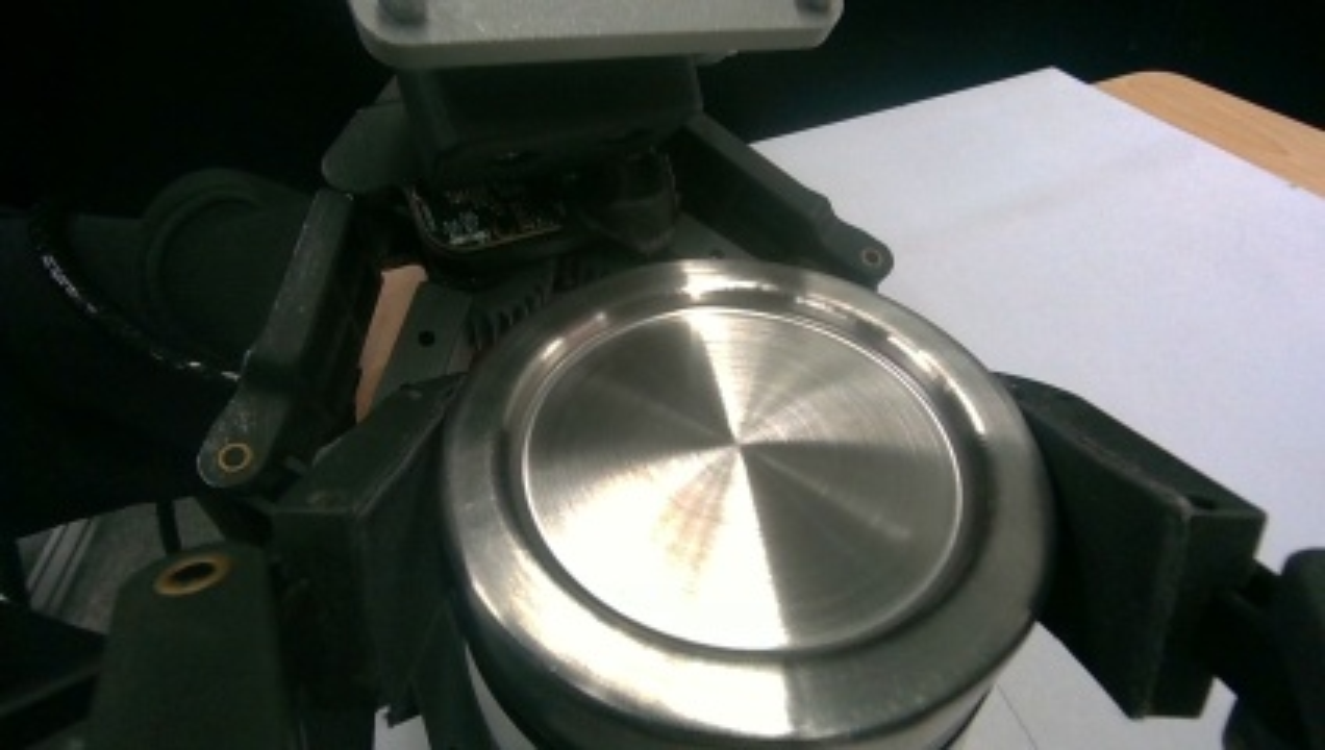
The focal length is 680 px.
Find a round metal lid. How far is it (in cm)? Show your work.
Pixel: (748, 498)
Edges: (445, 504), (1045, 504)
Size in pixels = 1045 - 445 = 600 px
True size ≈ 6.3 cm
Depth = focal length × true size / size in pixels = 680 × 6.3 / 600 = 7.1 cm
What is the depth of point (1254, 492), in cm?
24.5
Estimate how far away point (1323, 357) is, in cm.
28.4
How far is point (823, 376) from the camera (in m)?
0.081
